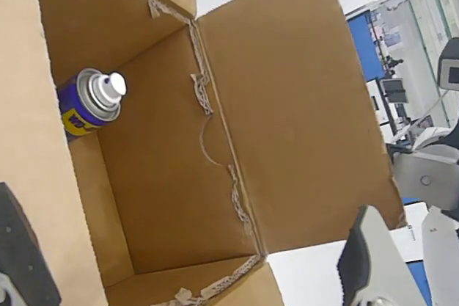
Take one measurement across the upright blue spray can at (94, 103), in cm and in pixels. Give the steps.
True size ≈ 4.5 cm
Edge pixels: (80, 72), (104, 125)
Apparent size = sqrt((104 - 80)^2 + (125 - 72)^2) = 58 px
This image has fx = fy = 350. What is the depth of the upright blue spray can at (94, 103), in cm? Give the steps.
Depth = focal length * true size / apparent size = 350 * 4.5 / 58 = 27.2 cm
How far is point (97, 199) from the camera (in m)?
0.380
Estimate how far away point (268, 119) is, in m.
0.308
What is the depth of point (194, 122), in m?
0.335
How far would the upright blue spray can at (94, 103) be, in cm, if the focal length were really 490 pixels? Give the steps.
Depth = focal length * true size / apparent size = 490 * 4.5 / 58 = 38.0 cm
